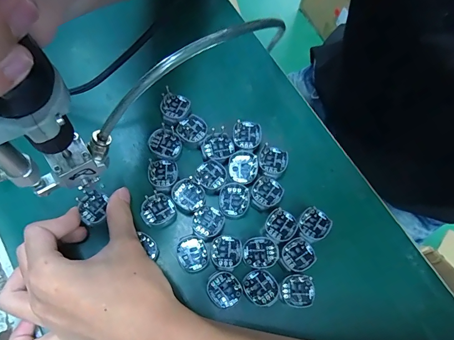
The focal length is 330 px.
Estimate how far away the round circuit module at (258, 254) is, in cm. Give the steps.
Edges: (242, 252), (279, 252)
Real size ≈ 2.9 cm
Apparent size = 279 - 242 = 37 px
Distance from the camera = focal length * real size / apparent size = 330 * 2.9 / 37 = 25.9 cm
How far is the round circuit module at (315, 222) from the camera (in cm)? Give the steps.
Edges: (300, 216), (328, 233)
Real size ≈ 2.8 cm
Apparent size = sqrt((328 - 300)^2 + (233 - 216)^2) = 33 px
Distance from the camera = focal length * real size / apparent size = 330 * 2.8 / 33 = 28.0 cm
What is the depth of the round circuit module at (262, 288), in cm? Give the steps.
Edges: (242, 288), (278, 288)
Real size ≈ 2.8 cm
Apparent size = 278 - 242 = 36 px
Distance from the camera = focal length * real size / apparent size = 330 * 2.8 / 36 = 25.7 cm
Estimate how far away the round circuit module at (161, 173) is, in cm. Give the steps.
Edges: (162, 158), (162, 191)
Real size ≈ 2.8 cm
Apparent size = 191 - 158 = 33 px
Distance from the camera = focal length * real size / apparent size = 330 * 2.8 / 33 = 28.0 cm
